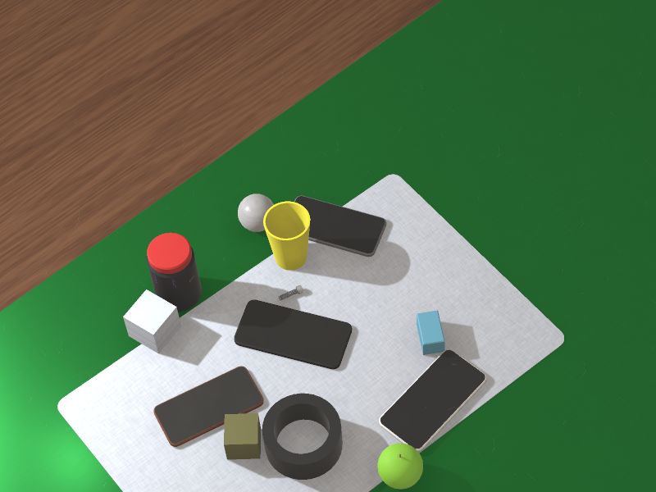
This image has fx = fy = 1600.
<question>Calculate the distance from the phone located at column 343, row 226 to the jar located at column 174, row 271.</question>
<answer>Looks like 1.0 ft.</answer>
<question>Straight-line distance, the point at column 423, row 427 to the point at column 472, row 86?</question>
<answer>I'd say 2.0 ft.</answer>
<question>Give me the range from the camera to the point at column 176, row 298.</question>
<answer>Roughly 7.6 ft from the viewpoint.</answer>
<question>What is the Euclidean distance between the point at column 366, row 213 and the point at column 316, row 448?</question>
<answer>I get 1.3 ft.</answer>
